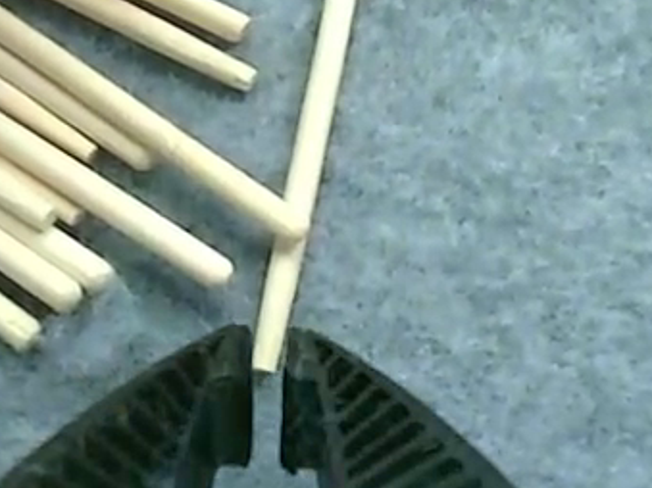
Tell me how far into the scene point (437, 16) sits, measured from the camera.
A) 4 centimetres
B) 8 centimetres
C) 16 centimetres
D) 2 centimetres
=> C
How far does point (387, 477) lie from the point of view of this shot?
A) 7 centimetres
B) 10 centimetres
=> B
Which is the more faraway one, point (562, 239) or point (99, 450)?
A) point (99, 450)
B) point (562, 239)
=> B
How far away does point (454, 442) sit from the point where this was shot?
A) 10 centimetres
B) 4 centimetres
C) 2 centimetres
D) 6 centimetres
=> A
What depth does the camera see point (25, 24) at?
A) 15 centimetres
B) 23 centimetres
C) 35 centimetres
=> A
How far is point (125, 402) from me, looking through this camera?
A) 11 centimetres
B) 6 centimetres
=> A
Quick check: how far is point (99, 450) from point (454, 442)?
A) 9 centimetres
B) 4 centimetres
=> B
